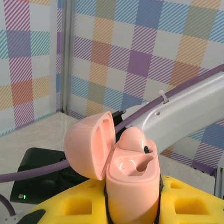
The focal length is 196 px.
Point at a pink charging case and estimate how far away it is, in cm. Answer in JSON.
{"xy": [131, 191], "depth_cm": 6.4}
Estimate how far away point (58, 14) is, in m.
0.766
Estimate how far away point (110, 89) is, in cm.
84.2
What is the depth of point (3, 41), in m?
0.610
